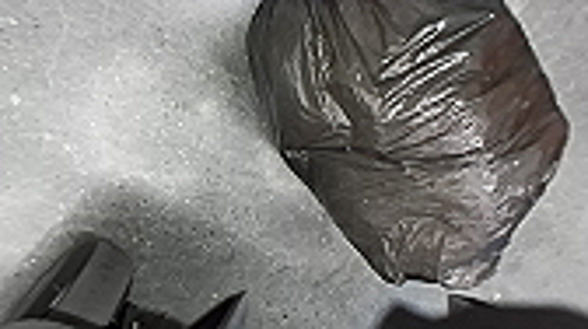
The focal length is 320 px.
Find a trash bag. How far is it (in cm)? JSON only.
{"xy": [407, 99], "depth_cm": 23.6}
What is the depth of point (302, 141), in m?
0.314
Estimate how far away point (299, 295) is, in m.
0.541
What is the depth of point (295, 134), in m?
0.309
